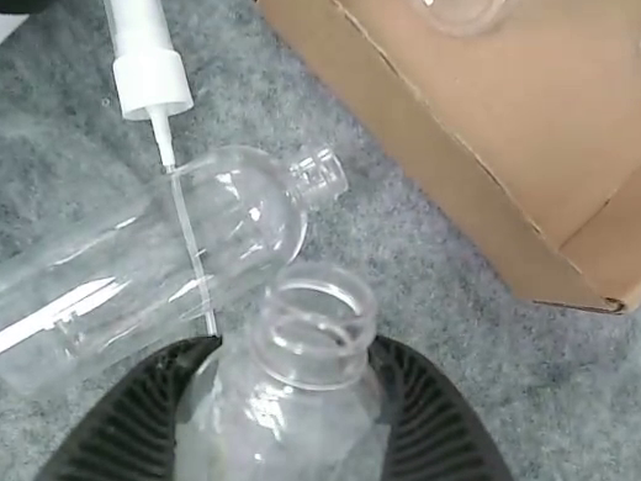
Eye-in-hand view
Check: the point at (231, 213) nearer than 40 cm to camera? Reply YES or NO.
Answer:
YES
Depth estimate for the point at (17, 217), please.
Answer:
About 18.5 cm
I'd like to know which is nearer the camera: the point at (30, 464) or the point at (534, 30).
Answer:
The point at (30, 464)
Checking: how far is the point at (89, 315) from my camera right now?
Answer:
About 18.6 cm
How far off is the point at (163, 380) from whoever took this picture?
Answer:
About 10.5 cm
